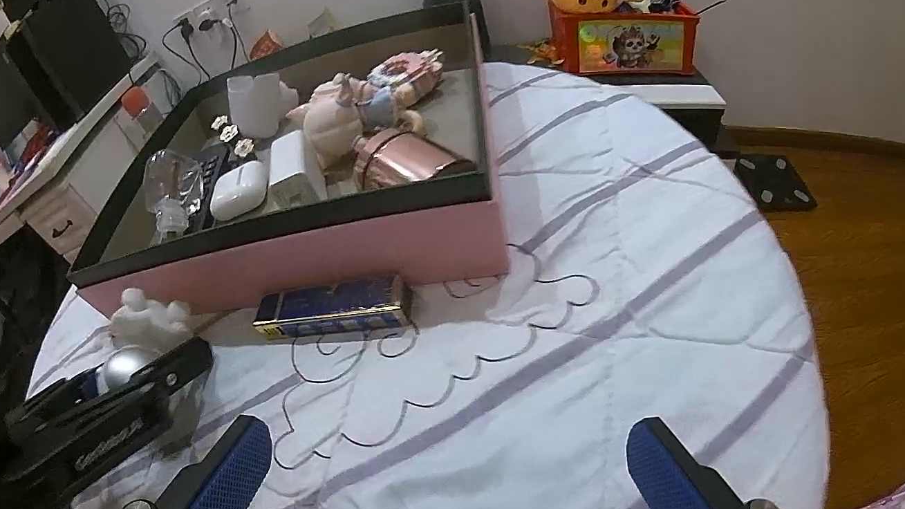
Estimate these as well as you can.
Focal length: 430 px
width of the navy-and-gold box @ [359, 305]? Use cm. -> around 2.3 centimetres
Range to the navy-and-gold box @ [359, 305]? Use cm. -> around 18.9 centimetres
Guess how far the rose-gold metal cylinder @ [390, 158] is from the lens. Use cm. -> around 18.8 centimetres
